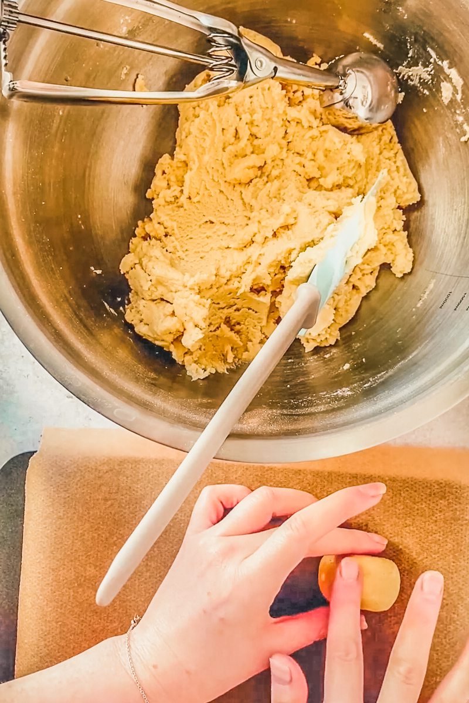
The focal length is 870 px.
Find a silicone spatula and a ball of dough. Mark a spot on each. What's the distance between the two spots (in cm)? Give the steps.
Silicone spatula: at (237, 399), depth ≈ 37.6 cm
Ball of dough: at (372, 580), depth ≈ 49.5 cm
Offset across the image ≈ 13.4 cm
Depth offset = 49.5 - 37.6 = 11.9 cm
Total distance = sqrt(offset across the image^2 + depth offset^2) = sqrt(13.4^2 + 11.9^2) = 17.9 cm
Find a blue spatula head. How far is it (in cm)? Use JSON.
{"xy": [345, 246], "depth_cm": 41.6}
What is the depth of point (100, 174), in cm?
43.9
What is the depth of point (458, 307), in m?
0.41
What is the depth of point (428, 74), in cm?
42.4
